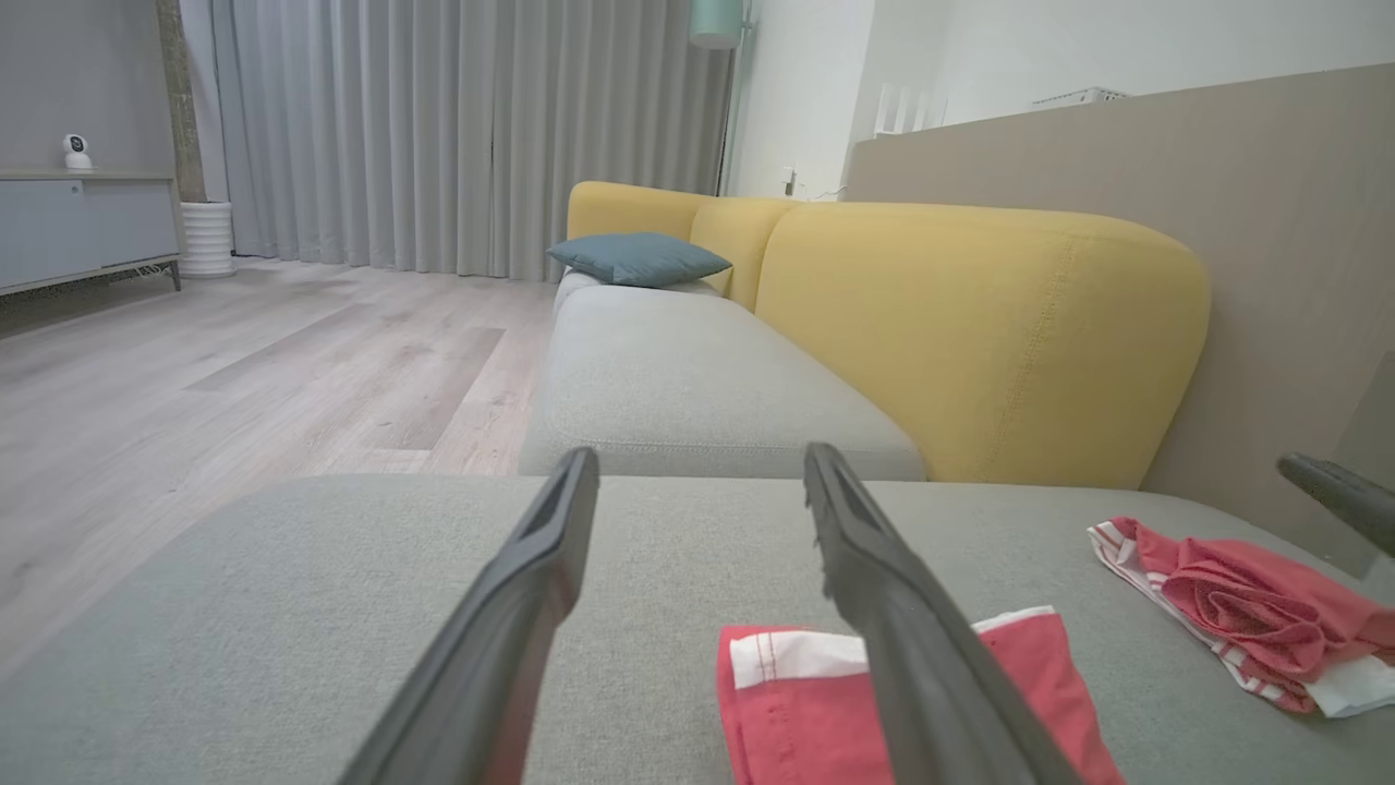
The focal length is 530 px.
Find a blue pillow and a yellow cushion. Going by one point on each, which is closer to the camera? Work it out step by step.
Blue pillow: at (646, 257), depth ≈ 172.8 cm
Yellow cushion: at (1005, 319), depth ≈ 69.3 cm
Comparison: 69.3 < 172.8
Answer: yellow cushion
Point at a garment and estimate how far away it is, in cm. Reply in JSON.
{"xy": [797, 699], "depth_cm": 21.1}
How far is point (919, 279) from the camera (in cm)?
87.6
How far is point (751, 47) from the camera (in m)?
3.017
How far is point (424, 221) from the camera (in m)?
3.361
